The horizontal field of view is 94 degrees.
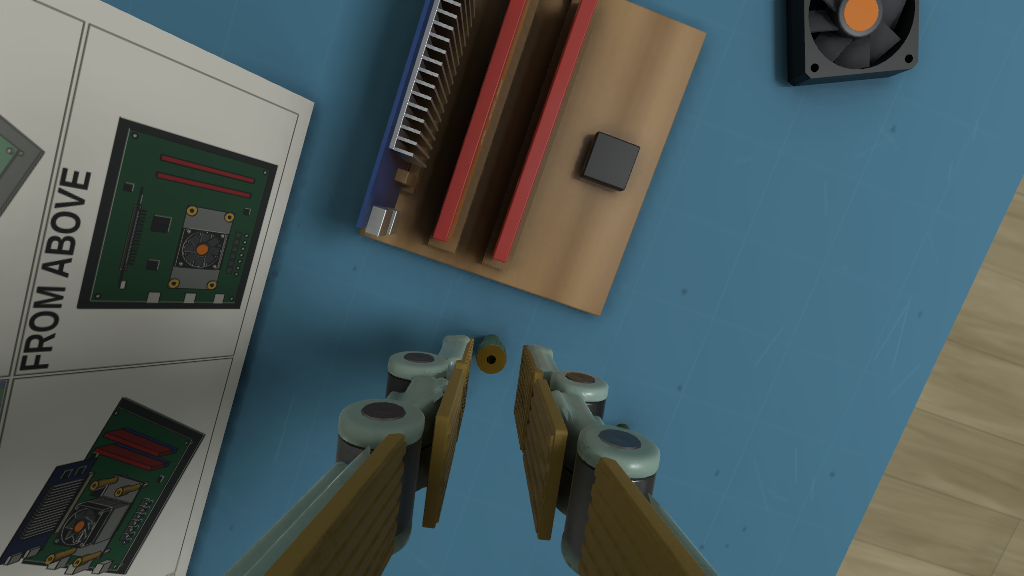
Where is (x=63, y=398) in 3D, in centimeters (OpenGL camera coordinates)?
(-18.6, -4.6, -19.8)

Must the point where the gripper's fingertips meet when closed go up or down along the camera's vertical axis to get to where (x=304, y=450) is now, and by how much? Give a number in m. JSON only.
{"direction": "down", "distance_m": 0.052}

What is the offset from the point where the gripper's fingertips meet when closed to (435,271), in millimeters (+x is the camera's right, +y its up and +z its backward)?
(-36, 52, -73)

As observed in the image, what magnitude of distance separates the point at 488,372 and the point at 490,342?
0.01 metres

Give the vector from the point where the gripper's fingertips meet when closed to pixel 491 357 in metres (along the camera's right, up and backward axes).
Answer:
(-0.004, 0.006, -0.059)

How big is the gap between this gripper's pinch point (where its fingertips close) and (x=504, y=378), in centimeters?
8.4

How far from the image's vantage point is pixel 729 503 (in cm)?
29.5

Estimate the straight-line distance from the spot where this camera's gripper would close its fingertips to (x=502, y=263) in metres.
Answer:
0.08

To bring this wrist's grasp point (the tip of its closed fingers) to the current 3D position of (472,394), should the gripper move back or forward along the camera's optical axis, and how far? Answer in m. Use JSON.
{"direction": "forward", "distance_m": 0.084}

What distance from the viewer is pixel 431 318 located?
27.2 cm

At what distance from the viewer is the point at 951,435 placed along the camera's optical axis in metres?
1.17

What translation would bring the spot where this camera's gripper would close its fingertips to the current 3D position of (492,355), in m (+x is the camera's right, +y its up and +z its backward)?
(-0.003, 0.006, -0.062)

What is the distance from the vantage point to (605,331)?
0.909ft

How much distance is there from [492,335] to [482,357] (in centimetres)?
3.1

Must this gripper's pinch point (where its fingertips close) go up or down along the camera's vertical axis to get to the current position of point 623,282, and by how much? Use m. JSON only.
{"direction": "up", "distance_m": 0.046}

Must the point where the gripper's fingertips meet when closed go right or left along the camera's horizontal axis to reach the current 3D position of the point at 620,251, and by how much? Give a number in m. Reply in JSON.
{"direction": "right", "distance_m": 0.067}

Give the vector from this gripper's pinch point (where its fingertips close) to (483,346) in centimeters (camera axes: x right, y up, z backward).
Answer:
(-0.7, 1.3, -4.6)

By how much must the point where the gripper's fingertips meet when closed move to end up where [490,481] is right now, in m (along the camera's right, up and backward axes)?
(-0.006, -0.073, -0.091)

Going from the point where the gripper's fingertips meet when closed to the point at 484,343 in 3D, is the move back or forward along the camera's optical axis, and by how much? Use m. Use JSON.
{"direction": "forward", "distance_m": 0.052}
